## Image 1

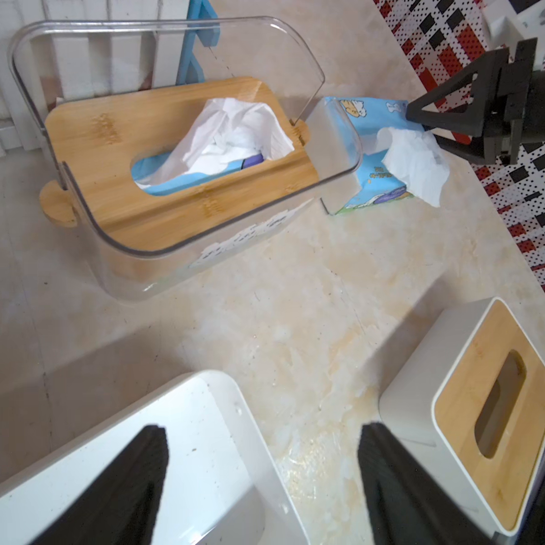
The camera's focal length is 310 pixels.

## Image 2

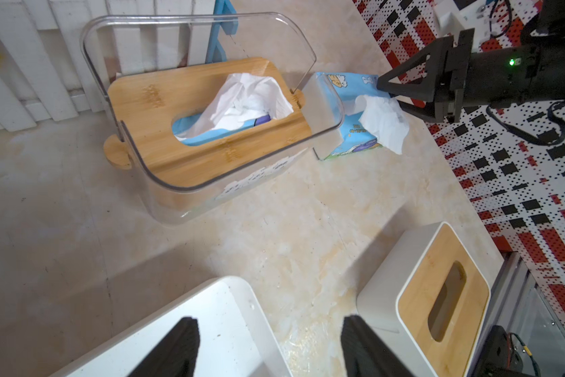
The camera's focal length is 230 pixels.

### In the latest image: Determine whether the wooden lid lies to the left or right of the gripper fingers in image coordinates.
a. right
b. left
b.

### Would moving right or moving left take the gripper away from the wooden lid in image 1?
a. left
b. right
b.

